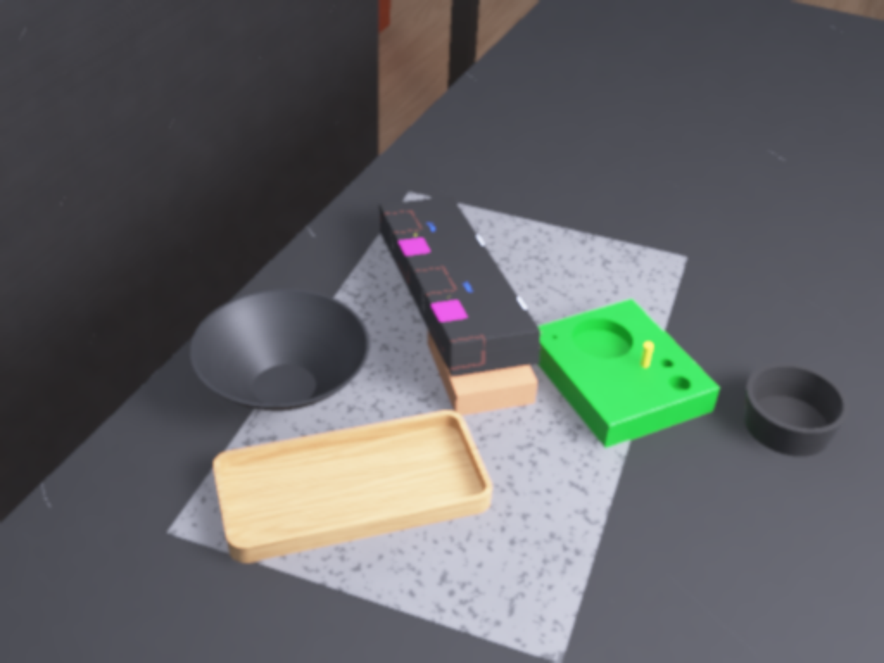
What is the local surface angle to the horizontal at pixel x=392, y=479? 0 deg
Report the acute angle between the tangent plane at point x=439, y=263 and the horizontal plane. 8 deg
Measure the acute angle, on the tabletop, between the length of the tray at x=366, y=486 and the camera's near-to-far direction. 71 deg
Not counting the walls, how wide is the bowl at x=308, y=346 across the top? 12.7 cm
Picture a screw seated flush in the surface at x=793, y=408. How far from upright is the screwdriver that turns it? 1 deg
